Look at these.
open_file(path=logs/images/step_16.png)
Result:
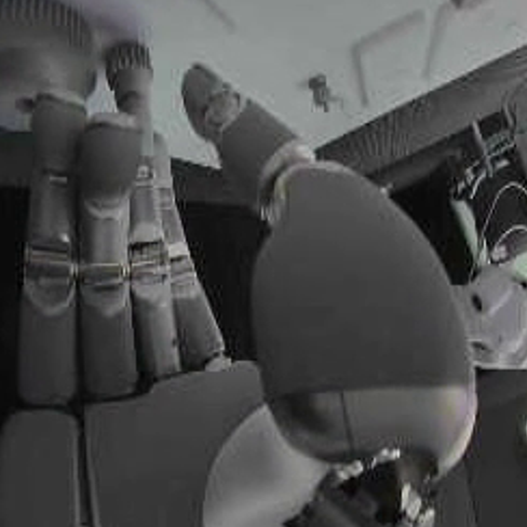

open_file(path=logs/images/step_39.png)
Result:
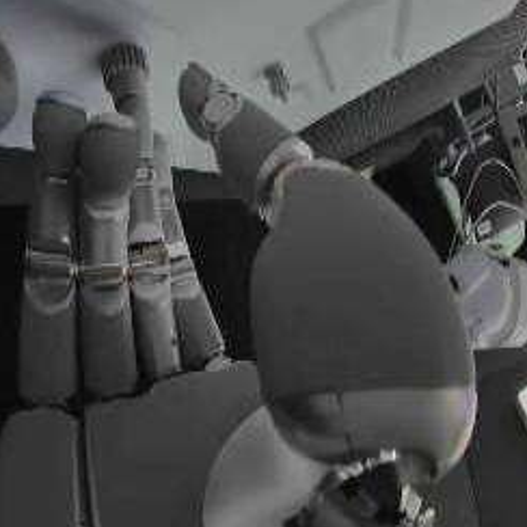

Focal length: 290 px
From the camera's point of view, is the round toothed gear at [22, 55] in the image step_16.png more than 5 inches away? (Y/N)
N.
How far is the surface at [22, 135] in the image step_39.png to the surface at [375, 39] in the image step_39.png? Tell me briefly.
Estimated: 9.1 inches.
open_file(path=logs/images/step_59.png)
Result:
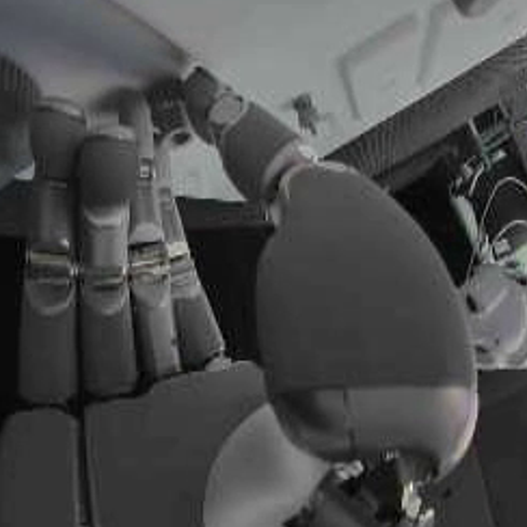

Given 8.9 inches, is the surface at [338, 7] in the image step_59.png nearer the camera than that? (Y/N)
Y.
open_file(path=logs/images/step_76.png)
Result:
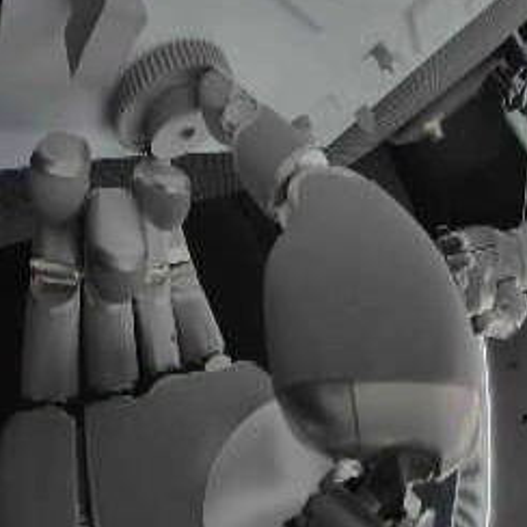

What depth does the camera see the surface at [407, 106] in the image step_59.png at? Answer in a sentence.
I'd say 11.1 inches.
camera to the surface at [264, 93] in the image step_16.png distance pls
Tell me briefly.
Roughly 7.3 inches.
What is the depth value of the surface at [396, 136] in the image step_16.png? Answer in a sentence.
It's 17.3 inches away.
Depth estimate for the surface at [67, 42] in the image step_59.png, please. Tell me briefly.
Roughly 2.6 inches from the viewpoint.
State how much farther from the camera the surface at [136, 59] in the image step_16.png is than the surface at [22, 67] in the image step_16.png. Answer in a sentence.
Depth difference is 1.5 inches.
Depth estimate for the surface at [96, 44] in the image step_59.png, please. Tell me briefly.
Roughly 2.9 inches.
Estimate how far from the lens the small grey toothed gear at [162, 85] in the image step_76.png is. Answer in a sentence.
It's about 3.8 inches away.
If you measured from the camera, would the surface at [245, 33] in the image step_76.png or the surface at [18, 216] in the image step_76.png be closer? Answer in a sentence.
That's the surface at [245, 33] in the image step_76.png.
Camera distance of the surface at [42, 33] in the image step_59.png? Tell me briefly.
Maybe 2.3 inches.
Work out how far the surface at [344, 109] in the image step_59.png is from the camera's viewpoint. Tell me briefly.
8.5 inches or so.
